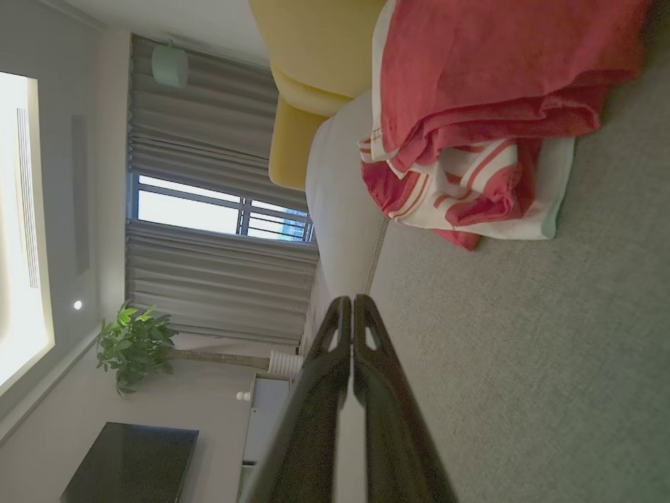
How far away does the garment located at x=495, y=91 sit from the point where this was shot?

roughly 14.9 centimetres

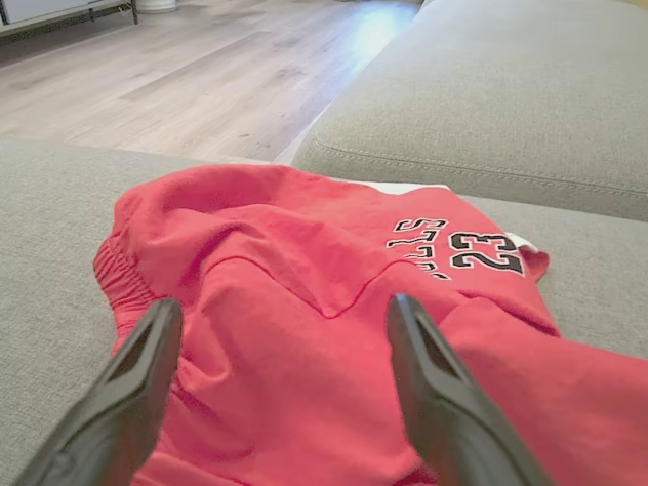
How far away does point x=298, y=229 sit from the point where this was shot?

roughly 23.0 centimetres

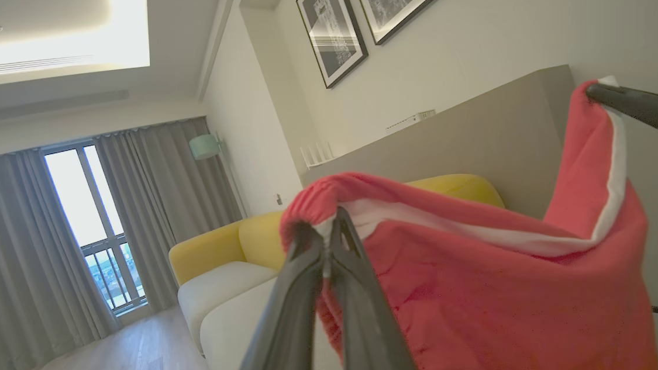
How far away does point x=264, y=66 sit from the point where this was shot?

roughly 204.4 centimetres

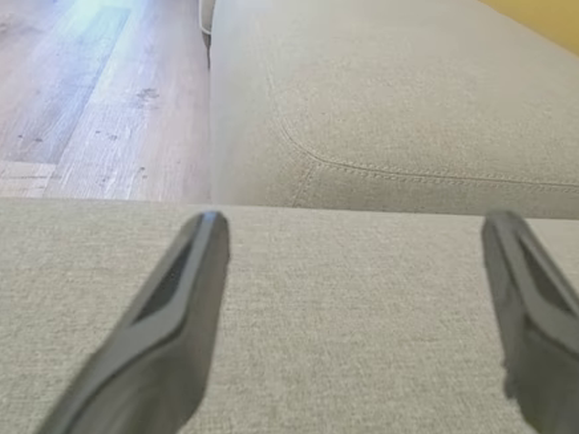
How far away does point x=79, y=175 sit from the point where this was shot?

roughly 113.7 centimetres

